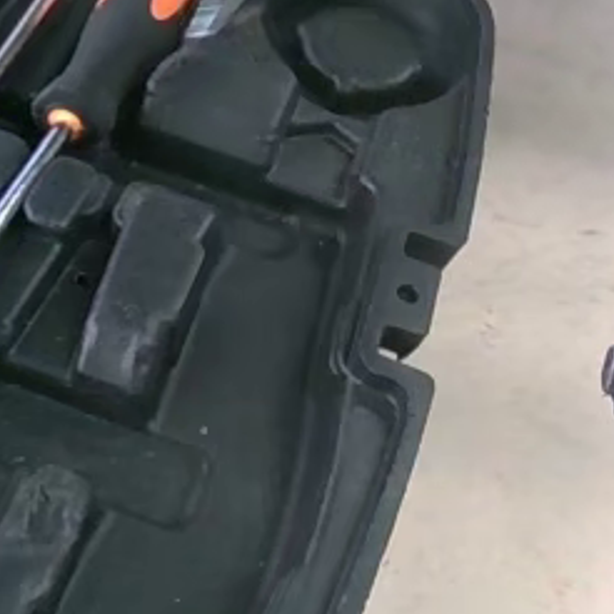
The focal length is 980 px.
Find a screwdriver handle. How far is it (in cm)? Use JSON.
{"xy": [136, 26], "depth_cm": 23.8}
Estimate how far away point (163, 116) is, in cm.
22.8
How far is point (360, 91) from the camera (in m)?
0.248
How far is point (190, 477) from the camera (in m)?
0.190
